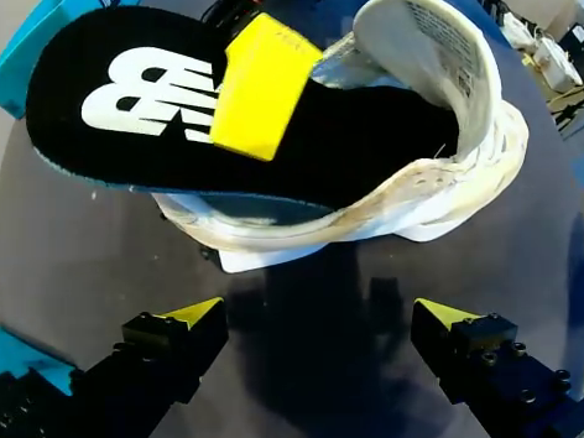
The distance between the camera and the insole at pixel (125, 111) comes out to 5.0 cm.
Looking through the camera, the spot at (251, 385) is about 17.9 cm away.
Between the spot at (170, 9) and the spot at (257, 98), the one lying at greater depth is the spot at (170, 9).
